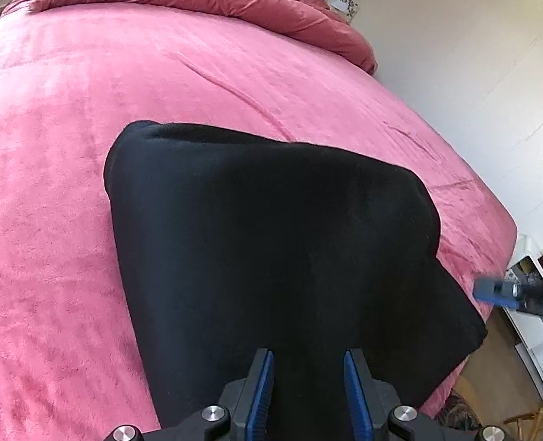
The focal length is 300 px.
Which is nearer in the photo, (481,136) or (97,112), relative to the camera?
(97,112)

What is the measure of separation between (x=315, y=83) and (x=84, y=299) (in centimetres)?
70.0

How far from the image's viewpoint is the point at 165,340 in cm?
13.8

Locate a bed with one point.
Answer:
(24, 228)

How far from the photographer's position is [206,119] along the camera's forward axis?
34.9 centimetres

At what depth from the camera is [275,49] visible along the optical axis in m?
0.79

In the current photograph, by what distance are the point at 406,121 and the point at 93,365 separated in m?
1.07

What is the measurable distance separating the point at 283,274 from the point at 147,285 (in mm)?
79

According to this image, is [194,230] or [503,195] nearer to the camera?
[194,230]

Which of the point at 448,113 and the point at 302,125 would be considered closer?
the point at 302,125

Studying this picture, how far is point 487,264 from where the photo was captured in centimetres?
50.5

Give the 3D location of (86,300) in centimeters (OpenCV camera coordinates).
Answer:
(-11.6, 4.3, 15.4)

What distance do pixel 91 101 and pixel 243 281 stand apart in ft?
0.98

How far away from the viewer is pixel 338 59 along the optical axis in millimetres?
1215

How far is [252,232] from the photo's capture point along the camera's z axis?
6.86 inches

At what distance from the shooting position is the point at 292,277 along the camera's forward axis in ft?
0.57

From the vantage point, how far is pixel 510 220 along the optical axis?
3.277 ft

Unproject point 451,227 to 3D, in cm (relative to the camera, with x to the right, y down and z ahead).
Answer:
(35.2, 0.1, 51.2)
